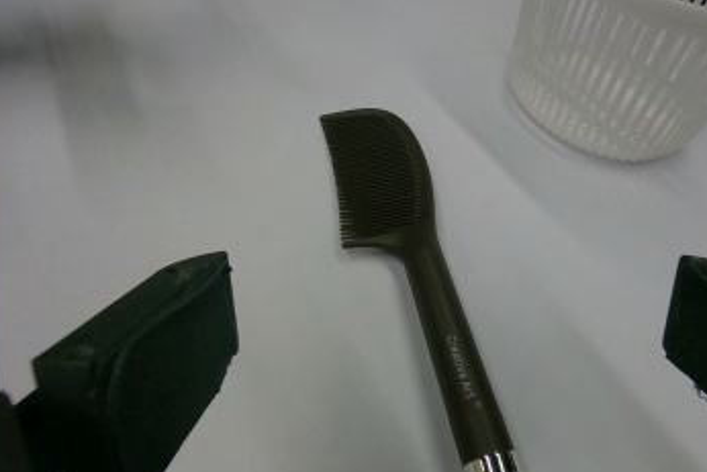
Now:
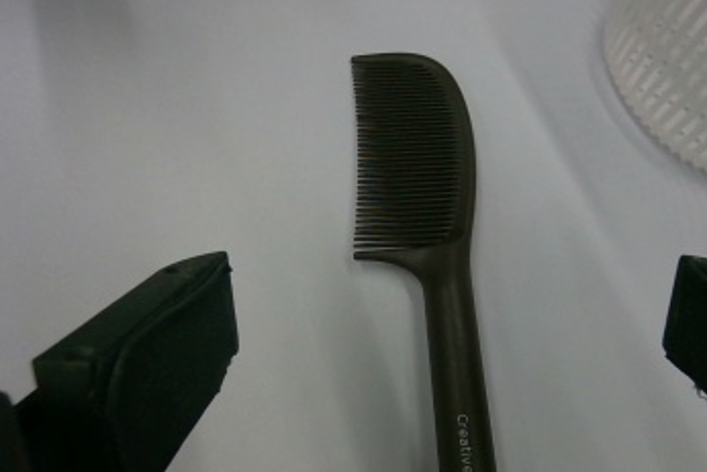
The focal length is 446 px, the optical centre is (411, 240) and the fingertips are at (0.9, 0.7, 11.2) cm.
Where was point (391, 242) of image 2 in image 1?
[371, 231]
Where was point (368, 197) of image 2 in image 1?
[347, 204]
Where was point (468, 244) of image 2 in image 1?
[434, 226]
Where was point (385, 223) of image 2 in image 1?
[363, 219]
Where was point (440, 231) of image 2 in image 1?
[409, 219]
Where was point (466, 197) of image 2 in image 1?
[426, 192]
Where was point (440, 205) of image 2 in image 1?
[406, 201]
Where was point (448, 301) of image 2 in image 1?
[423, 261]
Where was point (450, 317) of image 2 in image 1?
[428, 273]
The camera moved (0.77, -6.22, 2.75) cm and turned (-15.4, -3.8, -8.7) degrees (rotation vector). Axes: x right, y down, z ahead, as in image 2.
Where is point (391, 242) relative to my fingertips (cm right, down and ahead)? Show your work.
In image 1: (371, 231)
Lens distortion: small
Without the rotation = (371, 231) rotated by (15.4, 3.8, 8.7) degrees = (411, 104)
Shift in y = 104 − 242 = -138 px
Pixels from centre = 104 − 240 = -136 px
Depth = (focal length × move down − pixels from centre × move ahead) / shift = (446 × (-6.22) − (-136) × 2.75) / (-138) = (-2774.12 − (-374)) / (-138) = -2400.12 / (-138) = 17.4 cm
Right of the camera = (x − centre x) × depth / focal length = (391 − 411) × 17.4 / 446 = -0.8 cm
Down from the camera = (y − centre y) × depth / focal length = (242 − 240) × 17.4 / 446 = 0.1 cm
Offset = (right, down, depth) − fingertips = (-0.8, 0.1, 17.4) − (0.9, 0.7, 11.2) = (-1.7, -0.6, 6.2) cm
Would the fingertips close on that exact spot? no
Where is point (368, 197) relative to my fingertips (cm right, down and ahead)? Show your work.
In image 1: (347, 204)
Lens distortion: small
Without the rotation = (347, 204) rotated by (15.4, 3.8, 8.7) degrees = (390, 71)
Shift in y = 71 − 197 = -126 px
Pixels from centre = 71 − 240 = -169 px
Depth = (focal length × move down − pixels from centre × move ahead) / shift = (446 × (-6.22) − (-169) × 2.75) / (-126) = (-2774.12 − (-464.75)) / (-126) = -2309.37 / (-126) = 18.3 cm
Right of the camera = (x − centre x) × depth / focal length = (368 − 411) × 18.3 / 446 = -1.8 cm
Down from the camera = (y − centre y) × depth / focal length = (197 − 240) × 18.3 / 446 = -1.8 cm
Offset = (right, down, depth) − fingertips = (-1.8, -1.8, 18.3) − (0.9, 0.7, 11.2) = (-2.7, -2.5, 7.1) cm
Would the fingertips close on that exact spot? no
